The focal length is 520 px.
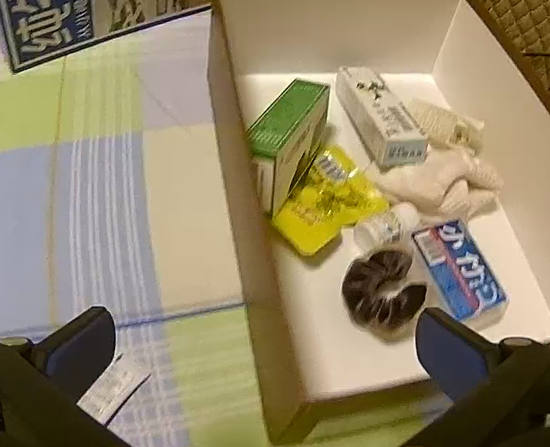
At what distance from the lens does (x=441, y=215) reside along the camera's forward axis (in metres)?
0.389

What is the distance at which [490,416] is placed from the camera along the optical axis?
0.233 feet

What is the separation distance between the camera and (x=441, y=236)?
0.370m

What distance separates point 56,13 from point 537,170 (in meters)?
0.454

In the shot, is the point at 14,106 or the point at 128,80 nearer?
the point at 14,106

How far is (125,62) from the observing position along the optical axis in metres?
0.481

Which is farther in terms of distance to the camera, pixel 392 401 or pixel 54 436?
pixel 392 401

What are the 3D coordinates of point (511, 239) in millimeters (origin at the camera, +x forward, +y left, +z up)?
(418, -206, -16)

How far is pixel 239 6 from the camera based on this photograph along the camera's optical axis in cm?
41.7

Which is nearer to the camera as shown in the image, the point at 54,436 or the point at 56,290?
the point at 54,436

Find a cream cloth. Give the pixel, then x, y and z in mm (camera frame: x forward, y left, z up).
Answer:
[444,178], at (378, -129, 33)

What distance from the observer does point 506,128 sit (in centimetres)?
41.6

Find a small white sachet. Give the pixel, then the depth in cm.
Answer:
[112,390], 30.7 cm

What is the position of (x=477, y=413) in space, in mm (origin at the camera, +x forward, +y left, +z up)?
(72, -31, -30)

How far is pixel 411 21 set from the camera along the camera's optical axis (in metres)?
0.463

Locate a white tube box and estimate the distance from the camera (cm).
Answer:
[381, 124], 40.2 cm

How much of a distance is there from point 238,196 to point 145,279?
0.092 m

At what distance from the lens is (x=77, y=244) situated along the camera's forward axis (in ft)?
1.195

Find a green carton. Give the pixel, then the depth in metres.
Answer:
(288, 124), 0.355 metres

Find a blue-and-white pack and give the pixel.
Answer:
(459, 271)

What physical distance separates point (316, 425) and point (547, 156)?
0.275m

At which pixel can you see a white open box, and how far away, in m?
[520, 83], 0.385 m

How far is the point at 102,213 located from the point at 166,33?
0.235 m
